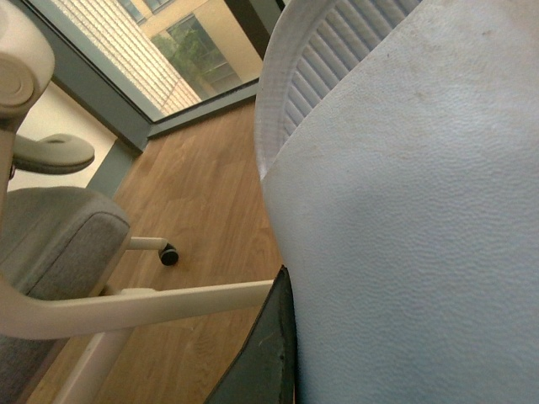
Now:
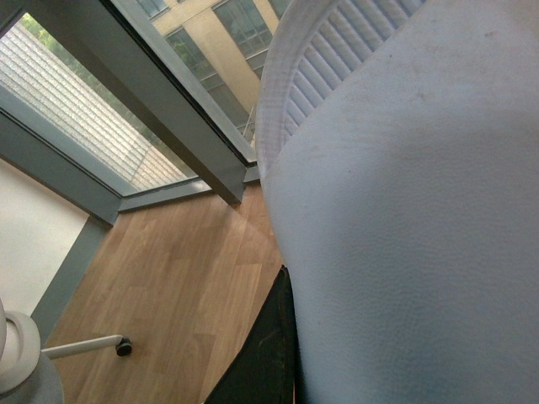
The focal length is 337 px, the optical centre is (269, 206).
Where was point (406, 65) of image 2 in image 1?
moved
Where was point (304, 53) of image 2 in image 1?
moved
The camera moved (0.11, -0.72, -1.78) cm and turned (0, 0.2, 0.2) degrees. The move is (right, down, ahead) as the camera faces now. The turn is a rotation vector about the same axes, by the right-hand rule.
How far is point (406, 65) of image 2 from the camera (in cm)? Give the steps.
Same point in image 1: it moved, so can't triangulate
Depth by eye ≈ 7.7 cm
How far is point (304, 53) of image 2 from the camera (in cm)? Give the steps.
Same point in image 1: it moved, so can't triangulate
Depth by eye ≈ 9.4 cm
